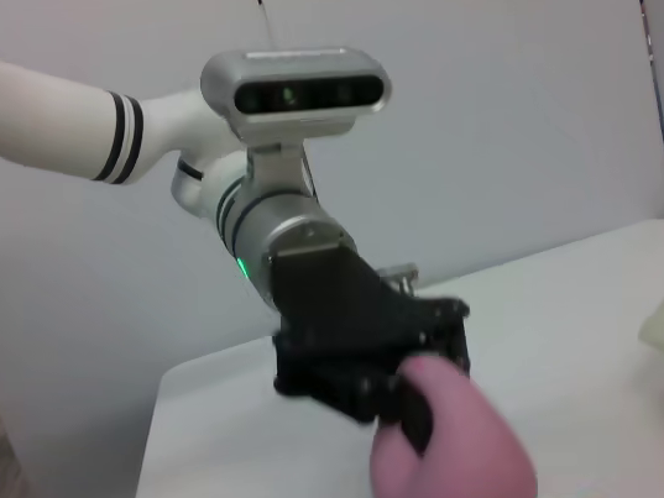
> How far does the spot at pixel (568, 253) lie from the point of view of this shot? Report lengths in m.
0.835
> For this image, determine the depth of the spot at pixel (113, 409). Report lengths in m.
0.839
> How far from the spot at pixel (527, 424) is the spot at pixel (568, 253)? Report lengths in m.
0.381
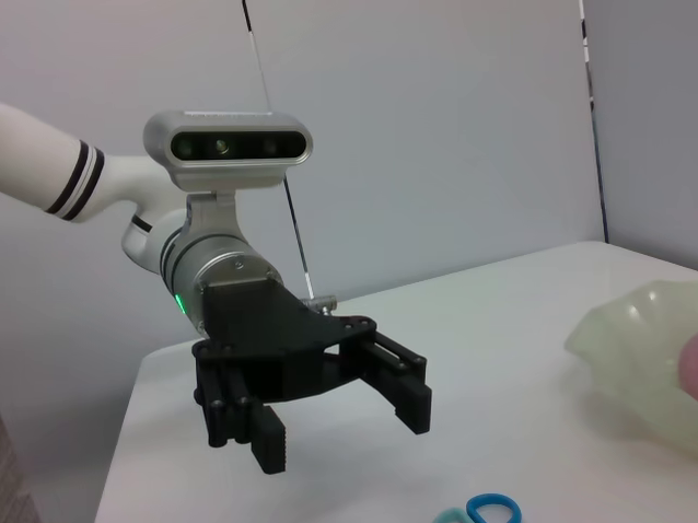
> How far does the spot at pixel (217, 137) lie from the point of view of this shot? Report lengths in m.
0.352
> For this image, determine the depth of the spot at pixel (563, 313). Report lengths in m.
0.660
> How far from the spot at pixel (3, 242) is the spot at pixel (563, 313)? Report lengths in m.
0.615
